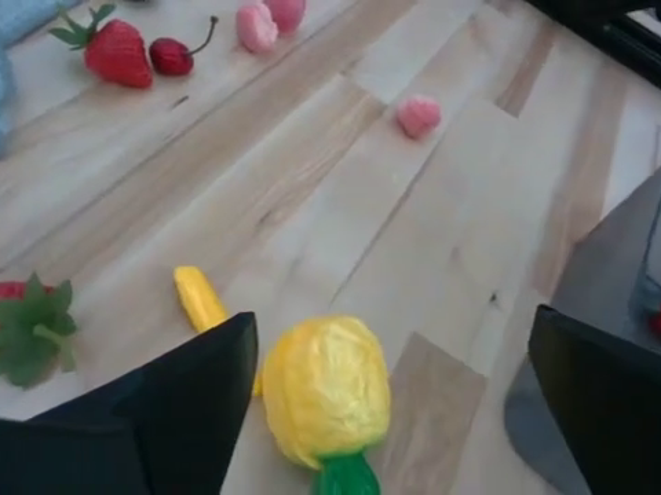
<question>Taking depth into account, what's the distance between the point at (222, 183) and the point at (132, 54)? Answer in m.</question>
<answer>approx 0.083 m</answer>
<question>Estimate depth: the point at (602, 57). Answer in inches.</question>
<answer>The depth is 19.2 in.</answer>
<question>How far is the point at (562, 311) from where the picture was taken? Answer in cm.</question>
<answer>It's 23.8 cm away.</answer>
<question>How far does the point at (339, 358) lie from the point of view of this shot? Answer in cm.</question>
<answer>The depth is 16.0 cm.</answer>
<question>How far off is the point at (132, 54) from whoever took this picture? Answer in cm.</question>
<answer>It's about 24.2 cm away.</answer>
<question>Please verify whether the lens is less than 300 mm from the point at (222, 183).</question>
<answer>Yes.</answer>
